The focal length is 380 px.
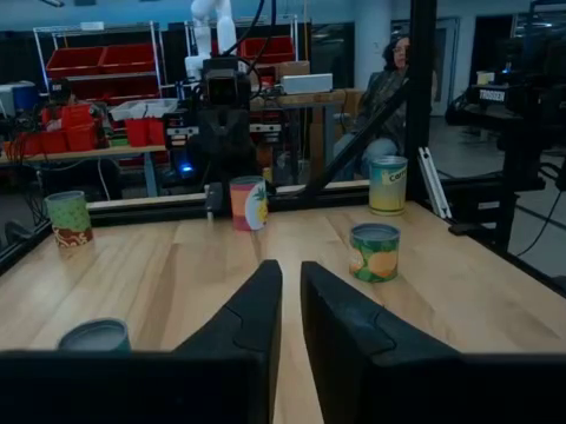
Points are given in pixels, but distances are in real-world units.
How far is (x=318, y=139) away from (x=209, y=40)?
3.732 feet

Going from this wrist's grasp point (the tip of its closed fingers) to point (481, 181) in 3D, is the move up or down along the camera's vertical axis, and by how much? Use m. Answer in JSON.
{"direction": "up", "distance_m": 0.084}

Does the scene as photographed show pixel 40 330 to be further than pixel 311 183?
No

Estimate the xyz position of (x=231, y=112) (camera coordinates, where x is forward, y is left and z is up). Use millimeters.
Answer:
(558, 76, 146)

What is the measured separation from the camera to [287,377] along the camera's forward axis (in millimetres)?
340

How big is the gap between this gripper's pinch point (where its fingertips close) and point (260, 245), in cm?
51.7

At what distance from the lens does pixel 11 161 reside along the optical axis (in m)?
2.139

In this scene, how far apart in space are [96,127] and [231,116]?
1910mm

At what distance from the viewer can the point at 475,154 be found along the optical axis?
4838 millimetres

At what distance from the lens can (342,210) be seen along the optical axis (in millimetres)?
766

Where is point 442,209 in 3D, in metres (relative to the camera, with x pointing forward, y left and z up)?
(0.714, -0.291, 0.005)

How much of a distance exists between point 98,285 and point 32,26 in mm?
4852

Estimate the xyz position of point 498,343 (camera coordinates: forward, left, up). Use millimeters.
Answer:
(376, -207, -127)

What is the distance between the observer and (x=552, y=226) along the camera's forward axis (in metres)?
2.931

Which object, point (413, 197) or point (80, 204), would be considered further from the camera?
point (413, 197)

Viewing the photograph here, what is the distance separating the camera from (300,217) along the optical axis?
2.429ft

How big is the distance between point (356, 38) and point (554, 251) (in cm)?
327.9

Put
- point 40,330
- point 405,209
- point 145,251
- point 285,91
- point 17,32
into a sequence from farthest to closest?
1. point 17,32
2. point 285,91
3. point 405,209
4. point 145,251
5. point 40,330

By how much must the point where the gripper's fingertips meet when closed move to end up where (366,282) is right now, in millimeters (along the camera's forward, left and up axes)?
(388, -102, -70)

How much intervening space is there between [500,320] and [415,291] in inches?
3.65

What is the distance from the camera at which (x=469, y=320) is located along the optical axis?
0.412 m

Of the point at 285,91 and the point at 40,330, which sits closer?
the point at 40,330

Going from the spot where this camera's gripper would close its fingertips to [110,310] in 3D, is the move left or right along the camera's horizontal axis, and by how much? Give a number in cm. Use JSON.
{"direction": "left", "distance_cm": 21.4}

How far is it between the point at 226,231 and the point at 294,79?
5.913 feet

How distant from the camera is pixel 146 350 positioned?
0.378m

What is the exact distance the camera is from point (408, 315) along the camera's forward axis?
424 mm

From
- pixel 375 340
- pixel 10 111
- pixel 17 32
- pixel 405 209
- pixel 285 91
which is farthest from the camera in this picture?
pixel 17 32
